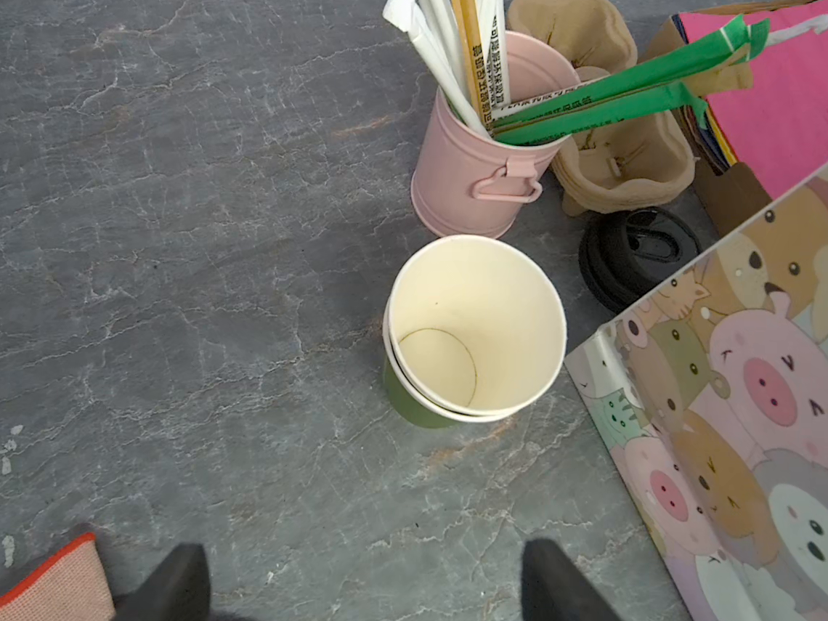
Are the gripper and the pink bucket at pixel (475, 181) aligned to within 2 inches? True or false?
False.
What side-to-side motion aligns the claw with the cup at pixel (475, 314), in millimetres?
78 millimetres right to line up with the cup at pixel (475, 314).
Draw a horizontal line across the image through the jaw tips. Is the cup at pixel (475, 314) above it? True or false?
True.
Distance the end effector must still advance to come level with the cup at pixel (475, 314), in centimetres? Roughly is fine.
Roughly 21 centimetres ahead of the tips.
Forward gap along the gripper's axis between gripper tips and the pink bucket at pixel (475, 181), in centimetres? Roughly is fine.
27 centimetres forward.
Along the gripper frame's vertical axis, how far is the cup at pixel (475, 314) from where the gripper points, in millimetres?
The TCP, moving up or down in the end effector's frame to center on the cup at pixel (475, 314), needs to go 63 millimetres down.
